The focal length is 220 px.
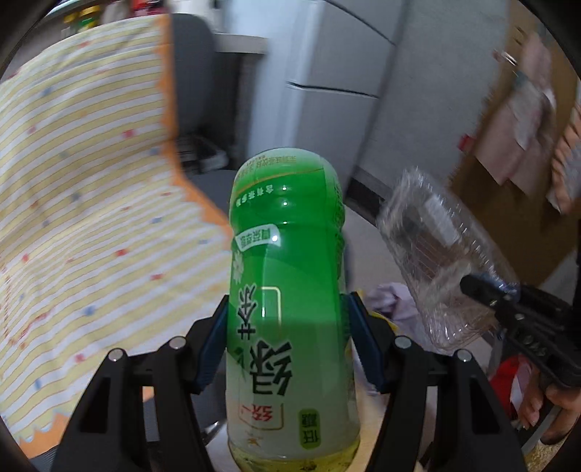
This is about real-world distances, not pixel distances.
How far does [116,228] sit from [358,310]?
35.9 cm

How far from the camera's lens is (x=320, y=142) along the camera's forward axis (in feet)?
2.23

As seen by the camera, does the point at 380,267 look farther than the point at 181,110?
Yes

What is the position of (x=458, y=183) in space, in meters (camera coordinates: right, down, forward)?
(0.711, -0.257, 0.717)

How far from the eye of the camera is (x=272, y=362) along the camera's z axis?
7.6 cm

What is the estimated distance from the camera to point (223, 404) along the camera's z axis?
0.526 feet

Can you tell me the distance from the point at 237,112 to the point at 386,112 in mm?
692

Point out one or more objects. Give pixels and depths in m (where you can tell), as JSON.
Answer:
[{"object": "container", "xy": [443, 261]}, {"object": "green tea bottle", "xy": [287, 290], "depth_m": 0.087}, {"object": "yellow striped cloth", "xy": [90, 199]}]

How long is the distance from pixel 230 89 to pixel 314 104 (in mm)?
256

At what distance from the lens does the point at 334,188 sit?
108 mm

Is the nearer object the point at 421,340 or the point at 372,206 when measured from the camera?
the point at 421,340

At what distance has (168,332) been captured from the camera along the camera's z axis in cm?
19.0

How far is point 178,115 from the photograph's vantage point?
31.8cm

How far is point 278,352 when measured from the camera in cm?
7.8

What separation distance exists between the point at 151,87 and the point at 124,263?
29.2 centimetres

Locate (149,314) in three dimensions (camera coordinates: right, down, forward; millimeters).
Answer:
(-150, 74, 198)

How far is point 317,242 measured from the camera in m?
0.09

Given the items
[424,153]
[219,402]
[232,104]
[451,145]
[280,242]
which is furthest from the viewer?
[424,153]
